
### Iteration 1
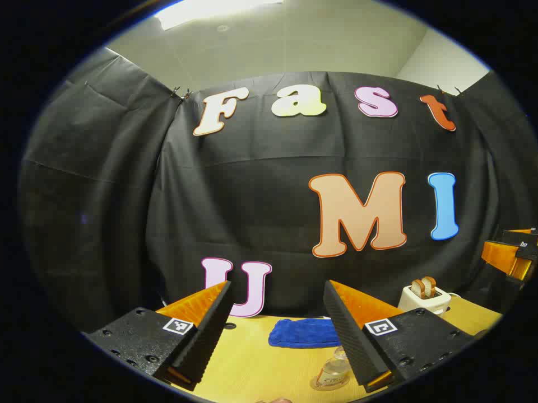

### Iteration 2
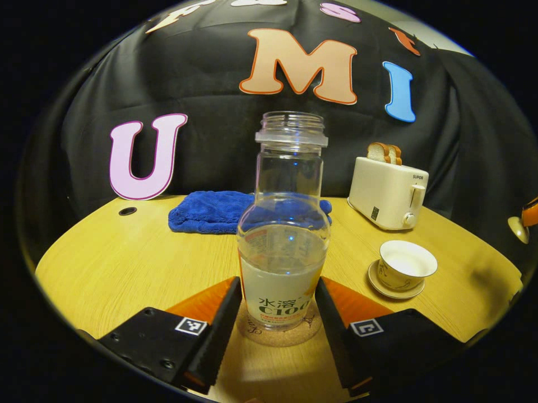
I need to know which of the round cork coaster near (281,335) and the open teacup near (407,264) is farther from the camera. the open teacup
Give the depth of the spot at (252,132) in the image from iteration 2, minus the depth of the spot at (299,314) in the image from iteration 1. -10.3 cm
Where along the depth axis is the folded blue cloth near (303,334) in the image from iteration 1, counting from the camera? about 39.5 cm
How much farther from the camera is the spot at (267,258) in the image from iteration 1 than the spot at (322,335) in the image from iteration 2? 47.6 cm
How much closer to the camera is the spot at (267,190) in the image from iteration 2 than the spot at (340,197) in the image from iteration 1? 46.9 cm
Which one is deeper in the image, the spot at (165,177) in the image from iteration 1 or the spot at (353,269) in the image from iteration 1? the spot at (165,177) in the image from iteration 1
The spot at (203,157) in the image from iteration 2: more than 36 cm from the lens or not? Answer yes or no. yes
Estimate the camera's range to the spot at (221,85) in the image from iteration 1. about 84.1 cm
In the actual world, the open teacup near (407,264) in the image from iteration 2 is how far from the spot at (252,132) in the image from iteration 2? about 47.8 cm
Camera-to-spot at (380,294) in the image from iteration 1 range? about 49.0 cm
